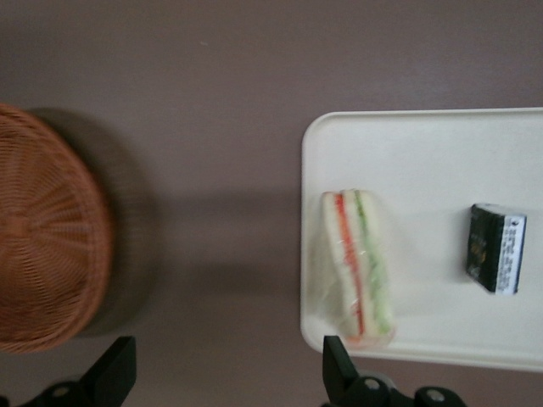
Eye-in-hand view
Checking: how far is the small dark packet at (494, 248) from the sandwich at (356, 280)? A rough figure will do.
approx 12 centimetres
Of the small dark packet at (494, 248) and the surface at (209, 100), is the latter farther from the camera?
Yep.
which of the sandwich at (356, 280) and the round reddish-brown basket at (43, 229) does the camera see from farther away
The round reddish-brown basket is further.
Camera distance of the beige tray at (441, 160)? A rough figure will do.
Roughly 33 centimetres.
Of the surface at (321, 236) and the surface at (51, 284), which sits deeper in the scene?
The surface at (51, 284) is the farther one.
